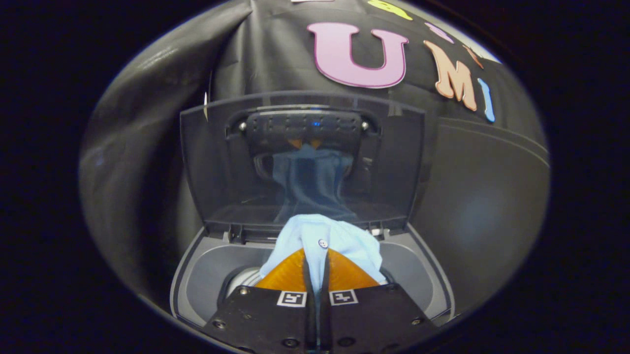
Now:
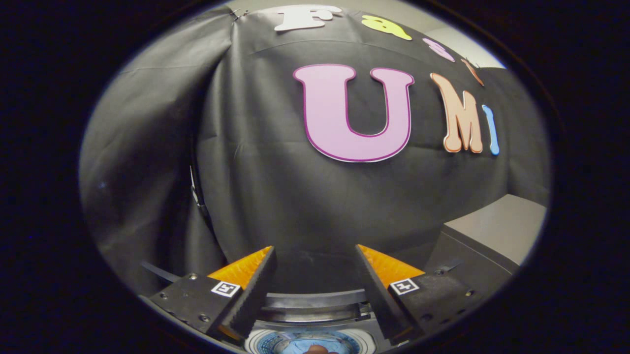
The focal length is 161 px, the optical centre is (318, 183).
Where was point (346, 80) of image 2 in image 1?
[351, 34]
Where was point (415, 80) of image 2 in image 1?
[409, 41]
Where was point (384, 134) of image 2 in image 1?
[382, 70]
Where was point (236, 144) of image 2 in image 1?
[252, 72]
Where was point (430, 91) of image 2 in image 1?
[424, 51]
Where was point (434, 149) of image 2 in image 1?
[428, 91]
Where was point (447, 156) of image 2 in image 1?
[440, 100]
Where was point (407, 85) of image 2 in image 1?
[402, 43]
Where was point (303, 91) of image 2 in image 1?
[314, 37]
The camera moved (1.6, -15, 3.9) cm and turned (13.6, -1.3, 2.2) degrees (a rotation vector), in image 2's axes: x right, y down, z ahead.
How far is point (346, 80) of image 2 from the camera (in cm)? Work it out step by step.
In image 1: (351, 34)
Lens distortion: too large to triangulate
Estimated depth ≈ 31.2 cm
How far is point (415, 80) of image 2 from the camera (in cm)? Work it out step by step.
In image 1: (409, 41)
Lens distortion: too large to triangulate
Estimated depth ≈ 30.0 cm
